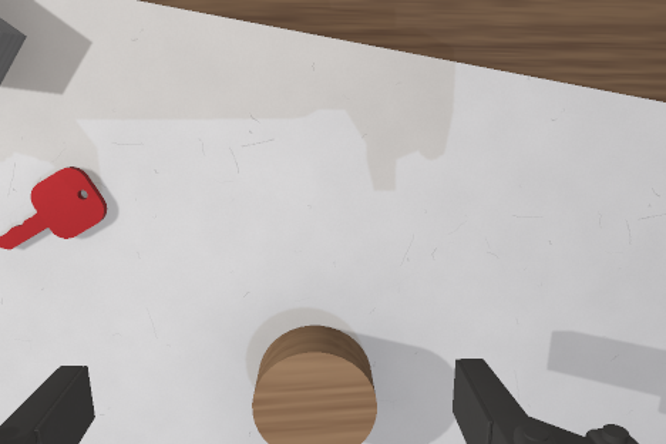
Q: Would the jaws have to travel up or down in the wrist-cam image to be aimed directly at the key? Return JSON.
A: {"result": "up"}
Q: which way to nudge the arm for the key, left or right
Return JSON.
A: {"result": "left"}
Q: The gripper should point straight at the cylinder. How far must it move in each in-plane direction in mm? A rough figure will do. Return JSON. Use signs: + is left and up.
A: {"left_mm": -12, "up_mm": -46}
Q: How much more forward travel do the fingers need to be level with the key in mm? A rough figure will do. Return JSON.
A: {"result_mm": 98}
Q: Is the gripper to the left of the point at (37, 374) in the image? Return JSON.
A: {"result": false}
Q: How far does the TCP still need to travel forward to reach the level of the point at (37, 374) in mm? A rough figure will do. Return JSON.
A: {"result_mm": 101}
Q: Which direction, left or right, aligns the end effector with the point at (47, 281)? Return JSON.
A: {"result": "left"}
Q: How far would the fingers have to move in a straight line to touch the point at (302, 384) in mm? A rough figure will do. Return JSON.
A: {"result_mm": 84}
